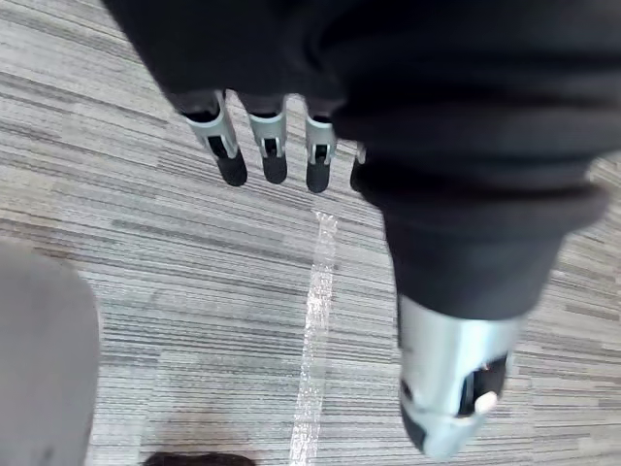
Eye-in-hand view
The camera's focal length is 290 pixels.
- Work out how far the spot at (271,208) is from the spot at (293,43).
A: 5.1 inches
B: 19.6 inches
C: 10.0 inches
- B
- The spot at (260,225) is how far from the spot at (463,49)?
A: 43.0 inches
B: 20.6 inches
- B
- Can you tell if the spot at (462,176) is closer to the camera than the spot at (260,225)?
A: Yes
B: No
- A
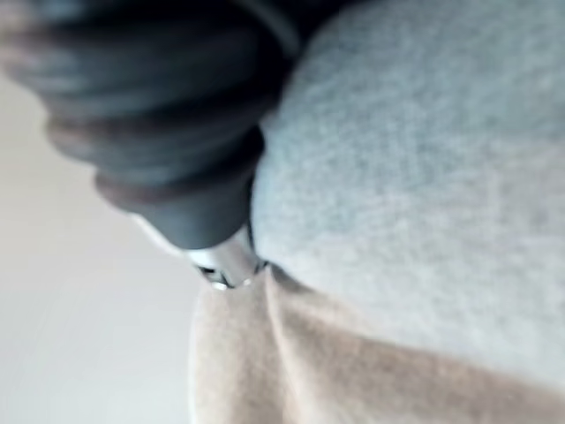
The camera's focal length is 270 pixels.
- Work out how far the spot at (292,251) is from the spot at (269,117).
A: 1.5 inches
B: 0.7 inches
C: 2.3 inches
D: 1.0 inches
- A
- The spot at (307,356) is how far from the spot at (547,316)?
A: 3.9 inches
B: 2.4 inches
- B
